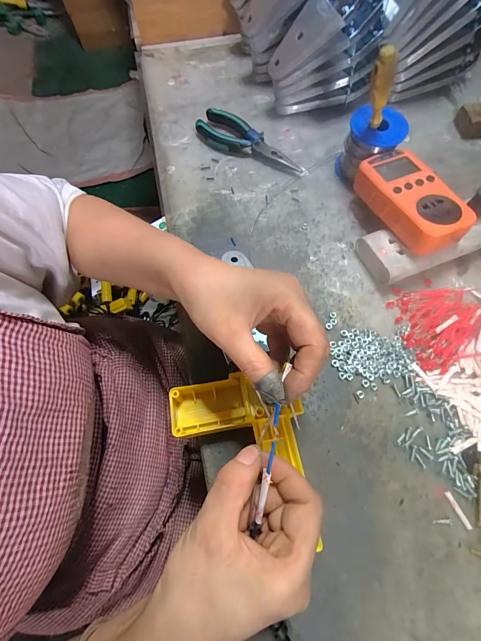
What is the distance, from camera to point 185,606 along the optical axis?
0.500 feet

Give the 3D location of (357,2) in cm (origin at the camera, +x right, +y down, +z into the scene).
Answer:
(12.9, -34.9, 33.2)

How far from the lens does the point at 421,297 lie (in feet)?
1.100

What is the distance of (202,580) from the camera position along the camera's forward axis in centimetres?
15.5

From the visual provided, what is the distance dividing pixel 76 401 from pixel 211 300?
15.9cm

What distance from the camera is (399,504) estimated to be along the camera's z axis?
10.39 inches

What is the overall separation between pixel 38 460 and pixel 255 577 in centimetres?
17.0

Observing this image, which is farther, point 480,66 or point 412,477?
point 480,66

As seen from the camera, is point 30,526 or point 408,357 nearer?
point 30,526

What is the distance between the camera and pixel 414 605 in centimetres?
24.0

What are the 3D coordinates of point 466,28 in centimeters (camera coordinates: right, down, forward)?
(29.2, -37.6, 39.0)

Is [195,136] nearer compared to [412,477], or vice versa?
[412,477]

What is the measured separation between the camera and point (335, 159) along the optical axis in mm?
412

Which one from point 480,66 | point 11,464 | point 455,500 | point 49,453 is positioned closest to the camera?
point 11,464

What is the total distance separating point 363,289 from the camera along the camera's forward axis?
1.124 feet

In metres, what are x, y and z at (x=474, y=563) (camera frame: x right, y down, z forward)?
(0.193, 0.200, 0.250)

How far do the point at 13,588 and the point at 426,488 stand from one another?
32.2 cm

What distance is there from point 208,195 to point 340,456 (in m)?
0.334

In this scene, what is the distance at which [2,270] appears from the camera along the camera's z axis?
0.795 ft

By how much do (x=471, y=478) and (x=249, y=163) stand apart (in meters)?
0.426

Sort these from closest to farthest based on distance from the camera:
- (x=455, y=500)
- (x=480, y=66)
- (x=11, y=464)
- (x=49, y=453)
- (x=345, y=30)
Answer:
(x=11, y=464), (x=49, y=453), (x=455, y=500), (x=345, y=30), (x=480, y=66)

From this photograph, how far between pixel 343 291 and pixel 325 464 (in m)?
0.182

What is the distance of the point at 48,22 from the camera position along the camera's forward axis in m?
1.662
